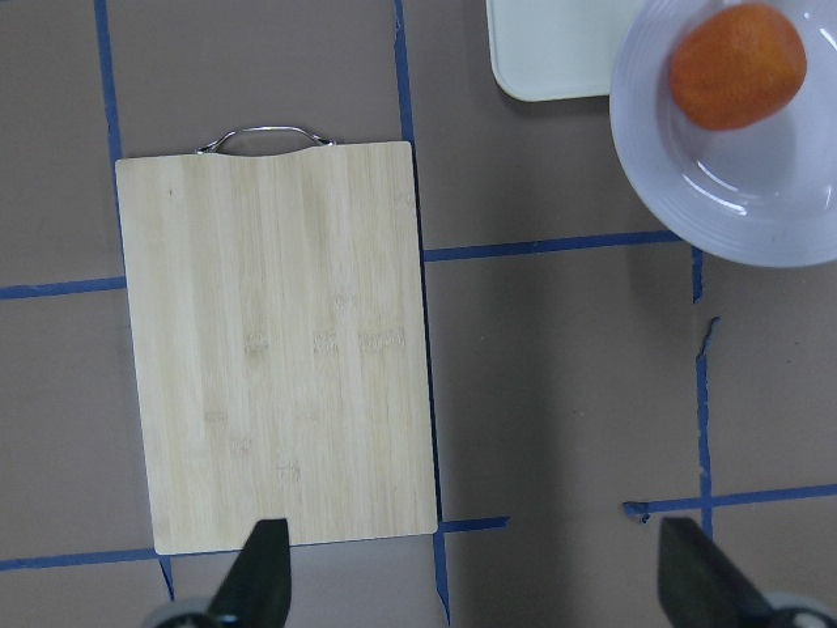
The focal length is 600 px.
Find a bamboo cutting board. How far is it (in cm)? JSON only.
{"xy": [271, 267], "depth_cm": 50.4}
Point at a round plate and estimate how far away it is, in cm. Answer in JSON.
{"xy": [748, 195], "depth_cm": 45.5}
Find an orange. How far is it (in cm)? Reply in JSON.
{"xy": [739, 66], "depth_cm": 37.5}
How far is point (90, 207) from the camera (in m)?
0.501
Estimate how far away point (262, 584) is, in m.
0.124
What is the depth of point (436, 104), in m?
0.503
